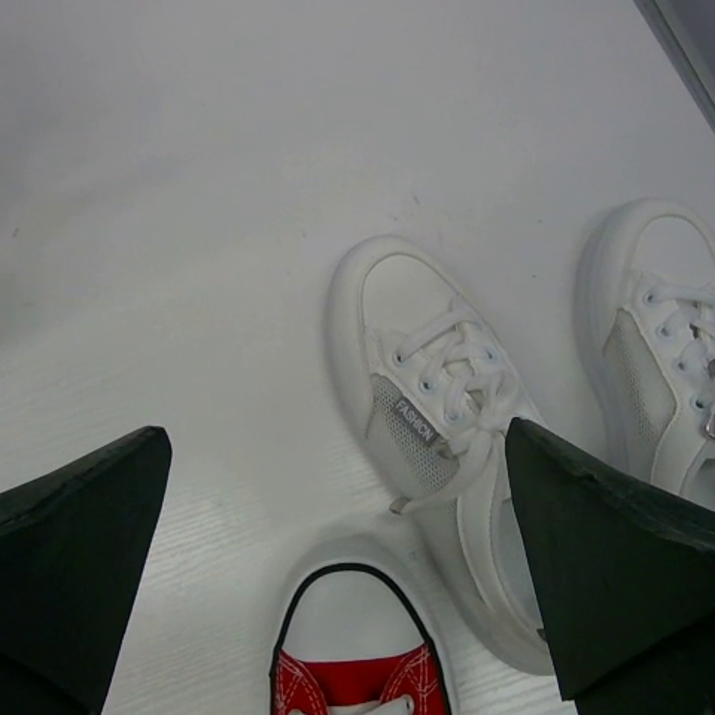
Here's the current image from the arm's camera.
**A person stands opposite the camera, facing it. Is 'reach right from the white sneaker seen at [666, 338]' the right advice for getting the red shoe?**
Yes

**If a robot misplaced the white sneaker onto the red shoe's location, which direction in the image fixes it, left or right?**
Right

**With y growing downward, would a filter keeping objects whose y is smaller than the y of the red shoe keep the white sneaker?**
Yes

